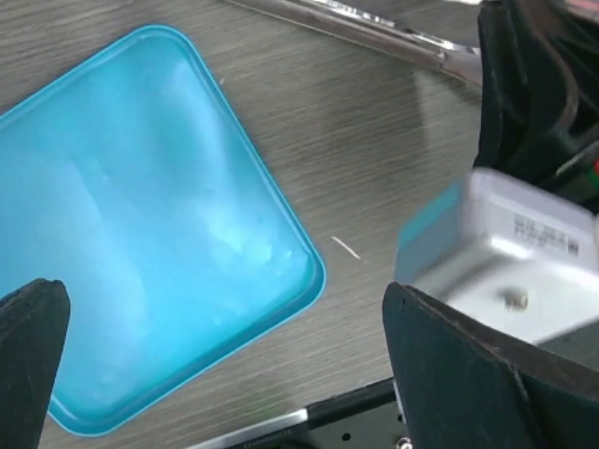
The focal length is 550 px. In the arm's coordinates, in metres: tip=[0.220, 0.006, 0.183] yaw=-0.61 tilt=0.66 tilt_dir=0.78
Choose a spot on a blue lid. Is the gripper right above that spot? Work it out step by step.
Blue lid: at (124, 186)
Spot straight below the gripper: (184, 187)
Offset right in the image ≈ -0.033 m
Offset up in the image ≈ 0.001 m
Image right, in the arm's axes = (cos(yaw), sin(yaw)) = (cos(-0.61), sin(-0.61)) = (0.820, -0.573)
Image up, in the arm's axes = (-sin(yaw), cos(yaw)) = (0.573, 0.820)
Move = offset right * image right + offset up * image up = -0.033 * (0.820, -0.573) + 0.001 * (0.573, 0.820) = (-0.026, 0.020) m
New position = tip + move = (0.220, 0.006) + (-0.026, 0.020) = (0.194, 0.026) m
Distance to move = sqrt((-0.026)^2 + 0.020^2) = 0.033 m
Lined up (within 0.02 m)? 0.033 >= 0.02, so no
